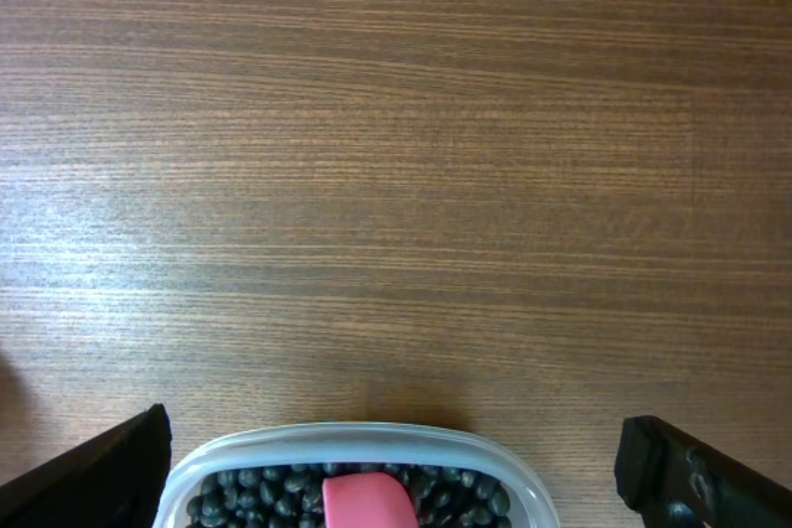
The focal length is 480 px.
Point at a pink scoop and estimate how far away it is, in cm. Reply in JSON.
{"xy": [365, 497], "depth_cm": 18.7}
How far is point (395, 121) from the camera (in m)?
0.249
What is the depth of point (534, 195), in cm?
24.6
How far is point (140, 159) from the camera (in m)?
0.253
